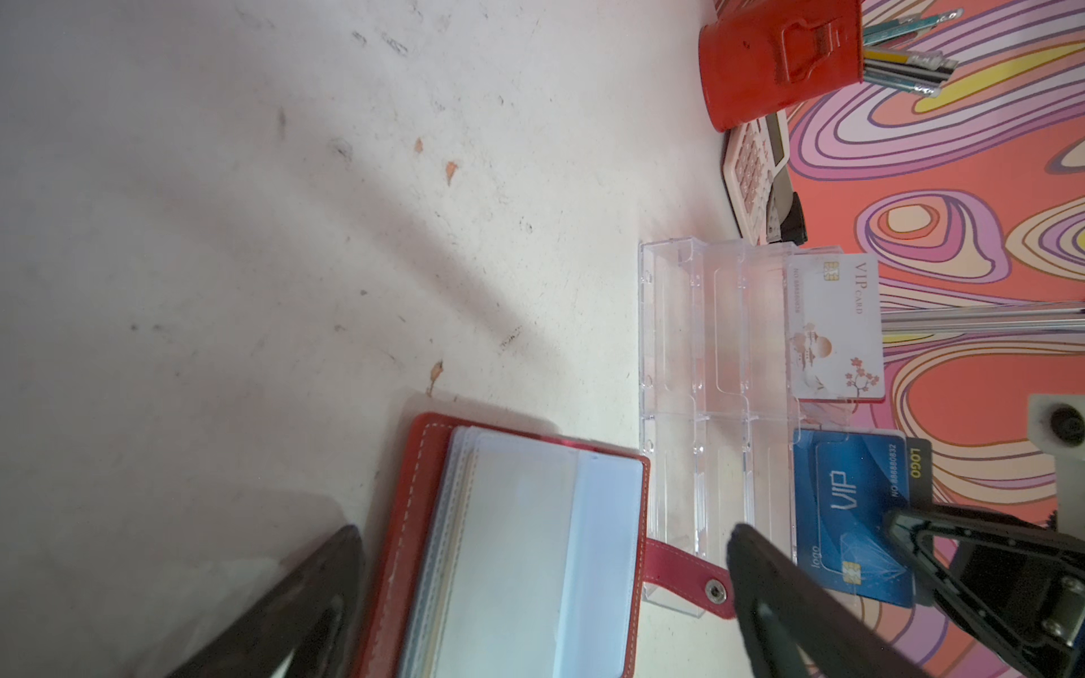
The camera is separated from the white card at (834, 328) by twenty-seven centimetres.
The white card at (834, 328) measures six centimetres across.
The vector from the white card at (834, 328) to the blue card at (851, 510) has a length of eleven centimetres.
